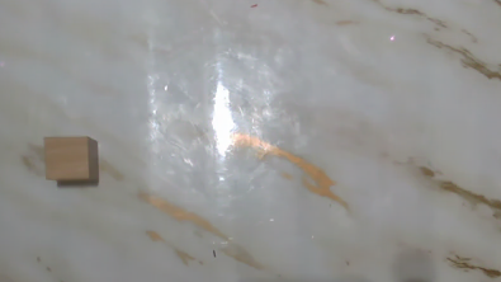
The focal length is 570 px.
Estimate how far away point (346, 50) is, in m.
0.424
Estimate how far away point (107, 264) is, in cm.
43.0
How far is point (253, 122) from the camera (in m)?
0.426
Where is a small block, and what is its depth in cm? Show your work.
Location: (72, 151)
Edges: (71, 137), (71, 182)
Apparent size = 182 − 137 = 45 px
Real size ≈ 3.1 cm
Distance = focal length × real size / apparent size = 570 × 3.1 / 45 = 39.3 cm
